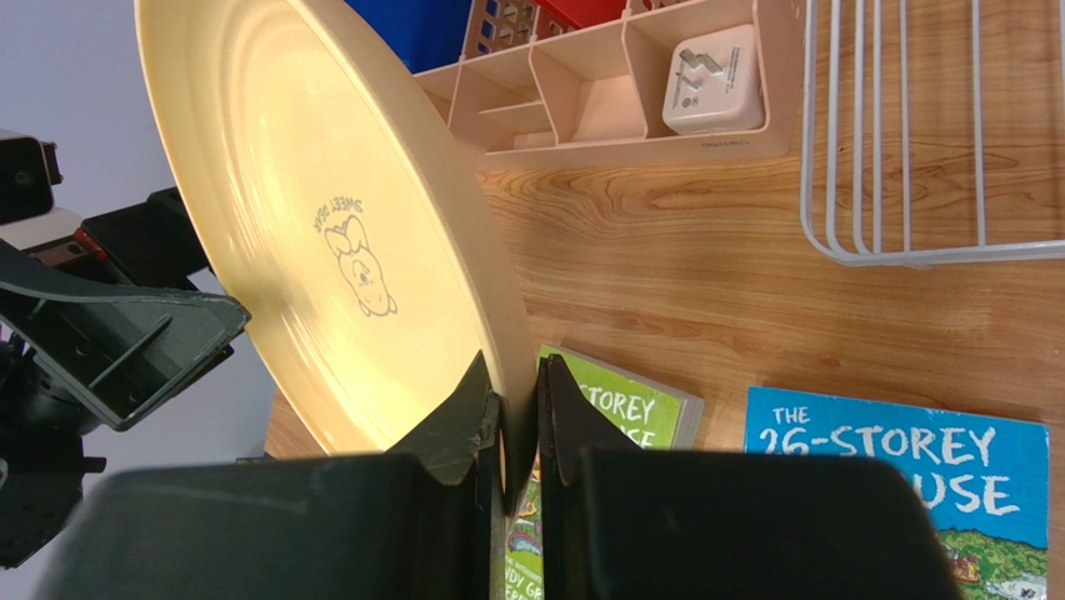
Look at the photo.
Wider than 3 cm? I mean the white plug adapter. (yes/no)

yes

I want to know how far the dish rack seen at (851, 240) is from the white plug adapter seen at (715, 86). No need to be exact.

I get 12 cm.

